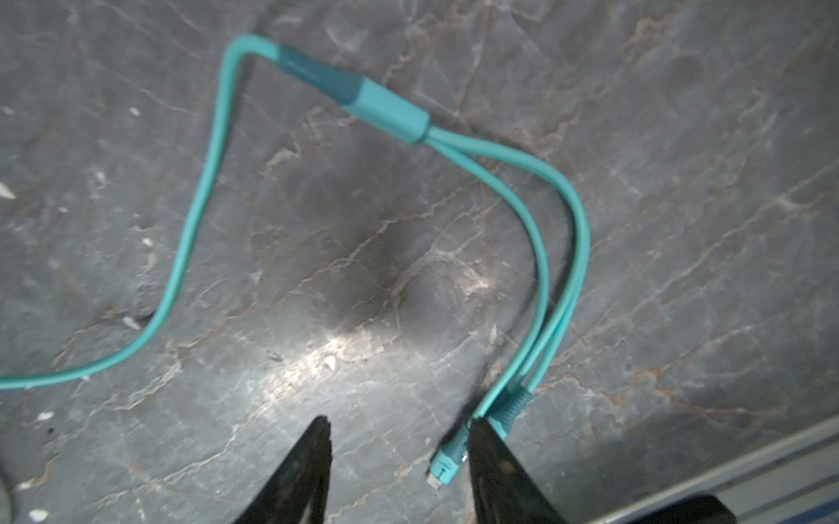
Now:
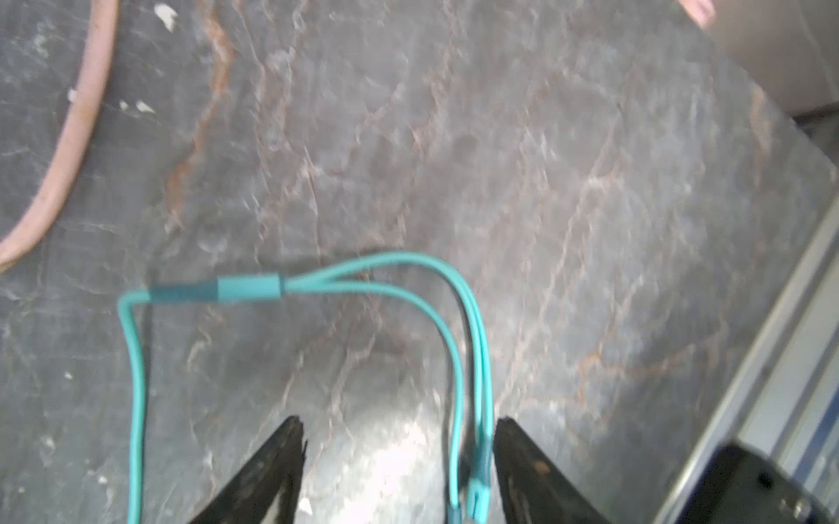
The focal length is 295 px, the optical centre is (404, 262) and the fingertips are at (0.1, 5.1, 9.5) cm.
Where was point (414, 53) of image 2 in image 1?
out of view
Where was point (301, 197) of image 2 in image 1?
[468, 30]
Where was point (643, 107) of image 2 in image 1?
out of view
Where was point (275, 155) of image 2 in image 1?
out of view
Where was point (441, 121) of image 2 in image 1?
[680, 24]
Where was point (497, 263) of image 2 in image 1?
[628, 236]
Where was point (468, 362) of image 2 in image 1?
[544, 316]
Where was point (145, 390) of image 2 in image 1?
[215, 172]
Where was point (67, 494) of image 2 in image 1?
[109, 236]
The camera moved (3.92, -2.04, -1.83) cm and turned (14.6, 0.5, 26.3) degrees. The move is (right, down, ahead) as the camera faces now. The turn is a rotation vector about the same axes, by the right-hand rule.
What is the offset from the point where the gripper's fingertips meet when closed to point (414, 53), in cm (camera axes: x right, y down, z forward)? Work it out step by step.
In image 1: out of view, so can't triangulate
Depth ≈ 14.1 cm
Right of the camera ≈ 0.5 cm
Down from the camera ≈ -9.4 cm
From the fingertips = (right, down, depth) − fingertips = (0.5, -9.4, 14.1) − (0.1, 5.1, 9.5) = (0.4, -14.5, 4.6) cm
If I closed now, would that point be between the fingertips? no
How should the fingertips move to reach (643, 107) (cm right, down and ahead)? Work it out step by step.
In image 1: out of view, so can't triangulate
Depth ≈ 15.9 cm
Right of the camera ≈ 13.0 cm
Down from the camera ≈ -7.8 cm
From the fingertips = (right, down, depth) − fingertips = (13.0, -7.8, 15.9) − (0.1, 5.1, 9.5) = (12.9, -12.9, 6.4) cm
If I closed now, would that point be between the fingertips? no
